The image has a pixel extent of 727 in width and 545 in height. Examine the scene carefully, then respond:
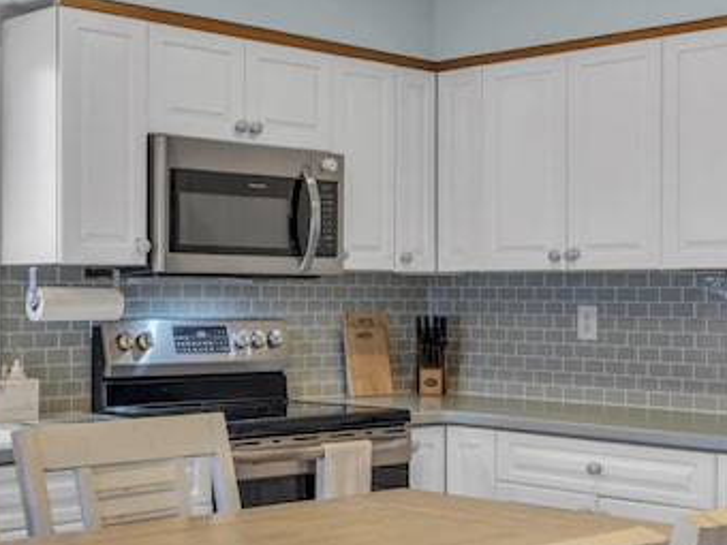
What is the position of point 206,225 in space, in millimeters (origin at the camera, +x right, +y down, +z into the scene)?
(-483, -145, 4237)

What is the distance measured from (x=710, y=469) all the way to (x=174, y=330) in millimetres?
1711

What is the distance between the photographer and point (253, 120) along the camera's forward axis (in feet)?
14.5

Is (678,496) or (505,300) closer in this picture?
(678,496)

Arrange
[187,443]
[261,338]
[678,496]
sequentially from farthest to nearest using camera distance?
1. [261,338]
2. [678,496]
3. [187,443]

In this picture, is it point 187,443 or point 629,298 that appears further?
point 629,298

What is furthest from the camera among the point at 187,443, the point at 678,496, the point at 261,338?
the point at 261,338

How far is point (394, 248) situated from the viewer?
4868mm

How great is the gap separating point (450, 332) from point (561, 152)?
3.45ft

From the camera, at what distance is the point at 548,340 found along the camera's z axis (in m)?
5.10

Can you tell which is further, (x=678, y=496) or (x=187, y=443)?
(x=678, y=496)

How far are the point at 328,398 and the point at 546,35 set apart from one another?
58.9 inches

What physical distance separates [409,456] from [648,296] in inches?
41.1

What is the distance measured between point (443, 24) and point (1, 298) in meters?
1.94

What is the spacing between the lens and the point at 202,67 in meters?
4.26

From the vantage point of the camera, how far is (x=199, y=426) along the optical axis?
2.66m

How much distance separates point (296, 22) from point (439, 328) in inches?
54.9

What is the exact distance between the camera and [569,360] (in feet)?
16.5

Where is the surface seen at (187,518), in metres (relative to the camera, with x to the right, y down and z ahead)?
(-0.32, 0.44, 2.45)

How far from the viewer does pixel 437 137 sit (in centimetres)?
504

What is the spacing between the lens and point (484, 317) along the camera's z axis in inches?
209

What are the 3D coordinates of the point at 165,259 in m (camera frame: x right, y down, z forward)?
(-0.59, -0.04, 4.12)

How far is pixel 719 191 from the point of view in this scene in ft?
13.9
